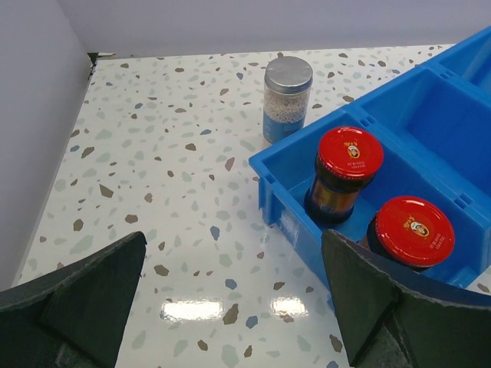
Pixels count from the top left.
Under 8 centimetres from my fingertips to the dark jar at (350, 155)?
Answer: no
